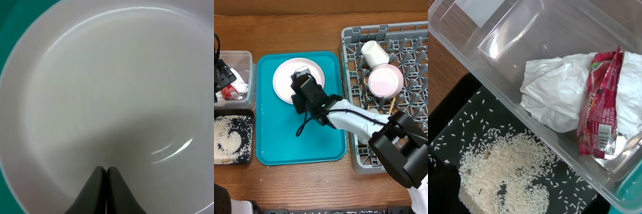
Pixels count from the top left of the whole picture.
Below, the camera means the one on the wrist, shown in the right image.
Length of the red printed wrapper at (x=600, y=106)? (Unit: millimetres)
130 mm
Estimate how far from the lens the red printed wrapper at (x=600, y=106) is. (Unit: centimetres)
23.6 cm
